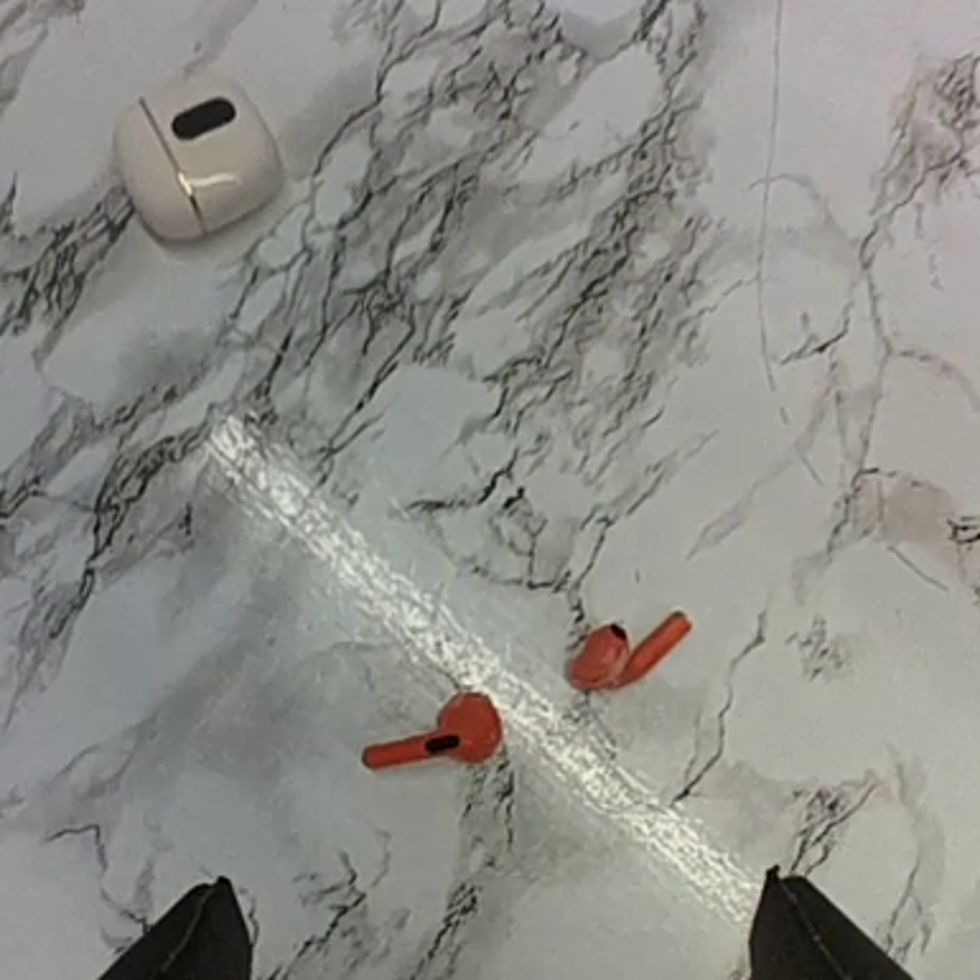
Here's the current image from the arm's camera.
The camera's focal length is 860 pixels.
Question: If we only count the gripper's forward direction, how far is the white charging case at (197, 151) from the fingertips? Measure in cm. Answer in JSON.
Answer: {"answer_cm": 17.6}

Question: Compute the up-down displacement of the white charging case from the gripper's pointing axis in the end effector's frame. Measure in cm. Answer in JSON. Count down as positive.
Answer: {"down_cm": -8.1}

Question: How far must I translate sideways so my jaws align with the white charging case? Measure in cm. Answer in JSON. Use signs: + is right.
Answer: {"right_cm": -8.4}

